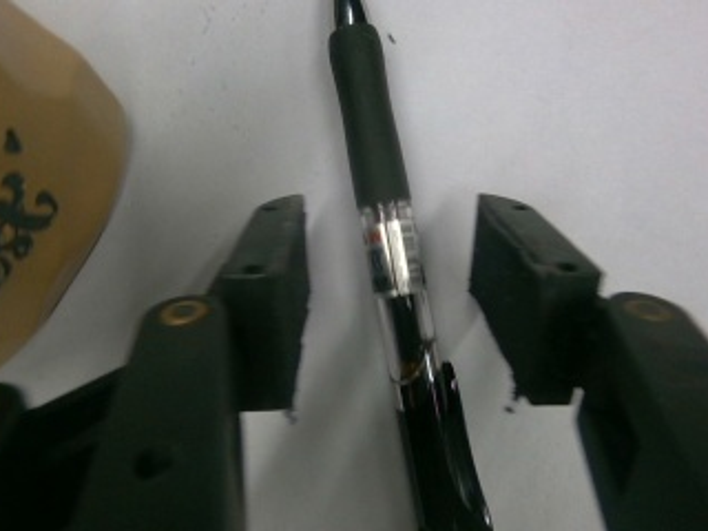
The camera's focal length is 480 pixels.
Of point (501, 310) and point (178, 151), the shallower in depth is point (501, 310).
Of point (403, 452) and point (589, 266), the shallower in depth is point (589, 266).
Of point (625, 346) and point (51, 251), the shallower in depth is point (625, 346).
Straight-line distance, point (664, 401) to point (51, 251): 98 mm.
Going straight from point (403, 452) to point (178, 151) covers 84 mm.
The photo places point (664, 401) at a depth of 55 mm.
